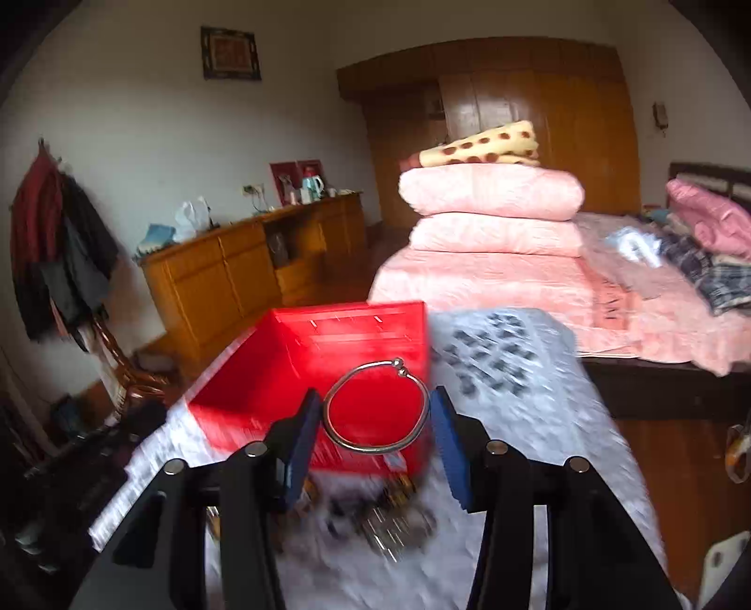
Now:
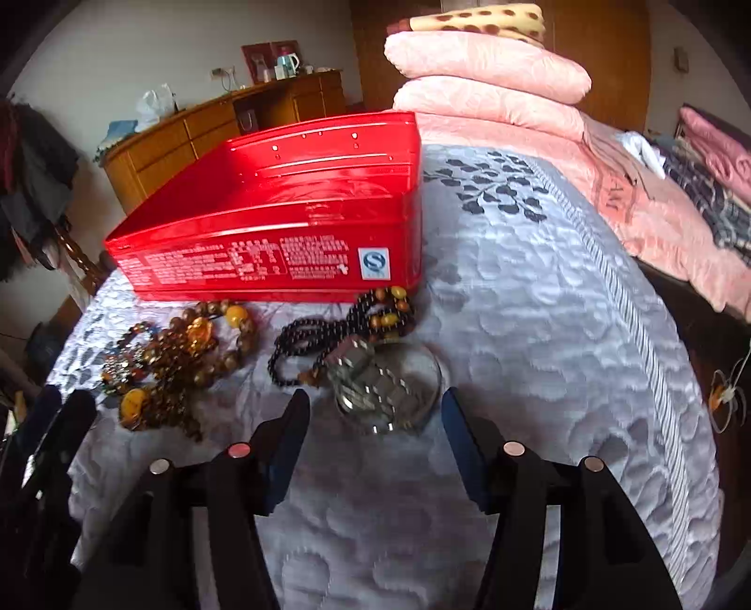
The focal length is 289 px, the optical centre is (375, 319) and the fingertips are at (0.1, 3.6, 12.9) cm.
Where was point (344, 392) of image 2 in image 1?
[374, 537]
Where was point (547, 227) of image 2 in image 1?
[525, 398]
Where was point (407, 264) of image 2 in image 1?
[416, 454]
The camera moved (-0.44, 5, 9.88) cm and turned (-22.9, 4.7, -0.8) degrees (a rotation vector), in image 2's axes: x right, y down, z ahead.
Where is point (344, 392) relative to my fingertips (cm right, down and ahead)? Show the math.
Match in image 1: (374, 537)
Lens distortion: too large to triangulate
Depth ≈ 11.5 cm
Right of the camera = (x − centre x) × depth / focal length = (344 − 375) × 11.5 / 289 = -1.2 cm
Down from the camera = (y − centre y) × depth / focal length = (392 − 319) × 11.5 / 289 = 2.9 cm
Offset = (right, down, depth) − fingertips = (-1.2, 2.9, 11.5) − (0.1, 3.6, 12.9) = (-1.3, -0.7, -1.4) cm
If I closed now, would that point be between the fingertips? maybe
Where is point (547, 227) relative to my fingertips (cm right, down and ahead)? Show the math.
Match in image 1: (525, 398)
Lens distortion: too large to triangulate
Depth ≈ 20.5 cm
Right of the camera ≈ 14.6 cm
Down from the camera ≈ -7.9 cm
Offset = (right, down, depth) − fingertips = (14.6, -7.9, 20.5) − (0.1, 3.6, 12.9) = (14.5, -11.5, 7.6) cm
If I closed now, would that point be between the fingertips? no
